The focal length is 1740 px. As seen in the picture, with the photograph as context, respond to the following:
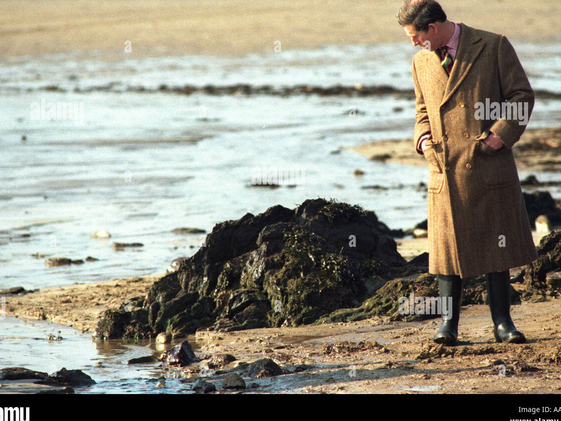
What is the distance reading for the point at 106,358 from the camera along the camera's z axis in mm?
11942

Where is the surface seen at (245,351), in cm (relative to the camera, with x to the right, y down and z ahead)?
(-23, 95, 1170)

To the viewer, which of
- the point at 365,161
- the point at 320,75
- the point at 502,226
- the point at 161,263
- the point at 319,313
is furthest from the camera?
the point at 320,75

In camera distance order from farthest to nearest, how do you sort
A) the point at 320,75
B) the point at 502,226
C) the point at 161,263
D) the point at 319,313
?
the point at 320,75 > the point at 161,263 > the point at 319,313 > the point at 502,226

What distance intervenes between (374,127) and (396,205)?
13567 mm

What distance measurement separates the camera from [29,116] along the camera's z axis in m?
39.0

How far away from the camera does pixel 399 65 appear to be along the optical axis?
59289 mm

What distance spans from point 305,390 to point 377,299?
3710 mm

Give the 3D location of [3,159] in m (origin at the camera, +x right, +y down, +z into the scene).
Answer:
(-4.69, -0.87, 29.50)

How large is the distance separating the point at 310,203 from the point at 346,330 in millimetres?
2642

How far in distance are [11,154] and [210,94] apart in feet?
55.4

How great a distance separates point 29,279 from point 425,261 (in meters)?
3.95

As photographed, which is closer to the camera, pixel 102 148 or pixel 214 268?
pixel 214 268

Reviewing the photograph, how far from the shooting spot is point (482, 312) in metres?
12.6

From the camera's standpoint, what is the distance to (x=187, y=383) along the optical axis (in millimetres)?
10326

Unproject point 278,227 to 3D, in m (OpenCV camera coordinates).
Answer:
(-0.02, 0.14, 14.07)

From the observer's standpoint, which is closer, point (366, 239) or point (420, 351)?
point (420, 351)

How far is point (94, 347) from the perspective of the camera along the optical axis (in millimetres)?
12583

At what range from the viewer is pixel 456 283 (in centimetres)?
1041

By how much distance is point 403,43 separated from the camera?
72.9 meters

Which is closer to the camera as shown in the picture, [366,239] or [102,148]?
[366,239]

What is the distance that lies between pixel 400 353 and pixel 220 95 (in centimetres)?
3598

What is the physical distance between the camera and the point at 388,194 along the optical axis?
2375 cm
